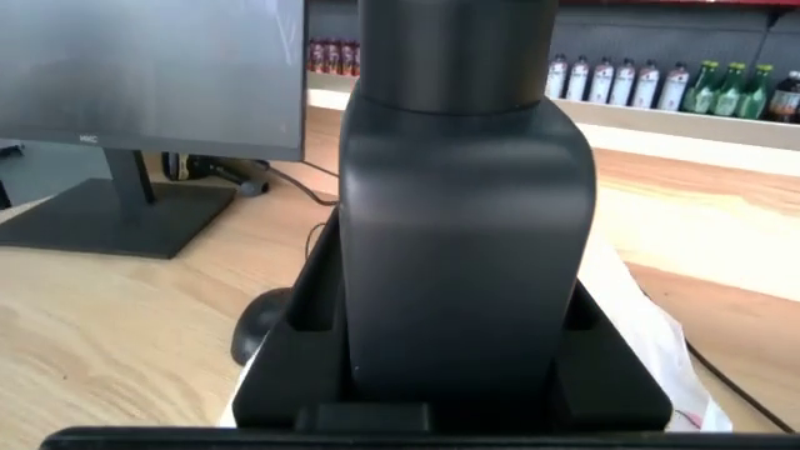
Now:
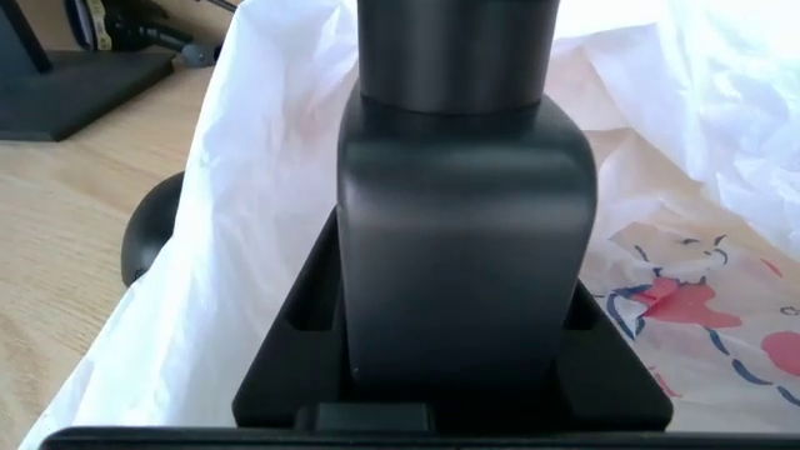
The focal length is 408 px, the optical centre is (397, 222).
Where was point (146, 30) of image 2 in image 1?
[215, 168]
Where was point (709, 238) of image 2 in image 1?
hidden
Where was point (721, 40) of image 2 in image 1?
hidden
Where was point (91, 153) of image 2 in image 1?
[192, 269]
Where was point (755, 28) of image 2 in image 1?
hidden
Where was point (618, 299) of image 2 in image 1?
hidden
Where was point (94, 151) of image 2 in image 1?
[193, 268]
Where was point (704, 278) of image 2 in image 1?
hidden
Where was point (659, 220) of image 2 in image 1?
hidden
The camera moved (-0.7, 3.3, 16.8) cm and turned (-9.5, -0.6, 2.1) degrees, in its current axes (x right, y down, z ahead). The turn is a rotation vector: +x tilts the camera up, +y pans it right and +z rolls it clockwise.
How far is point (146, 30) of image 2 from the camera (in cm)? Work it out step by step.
In image 1: (215, 168)
Lens distortion: small
With the camera's turn undone = (215, 168) rotated by (9.5, 0.6, -2.1) degrees = (211, 104)
Shift in y = 104 - 30 = 74 px
Pixels from centre = 104 - 222 = -118 px
Depth = (focal length · move down - pixels from centre · move ahead) / shift = (408 · 3.3 - (-118) · 16.8) / 74 = (1346.4 - (-1982.4)) / 74 = 3328.8 / 74 = 45.0 cm
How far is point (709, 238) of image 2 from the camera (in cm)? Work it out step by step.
In image 1: hidden, so can't triangulate
Estimated depth ≈ 18.0 cm
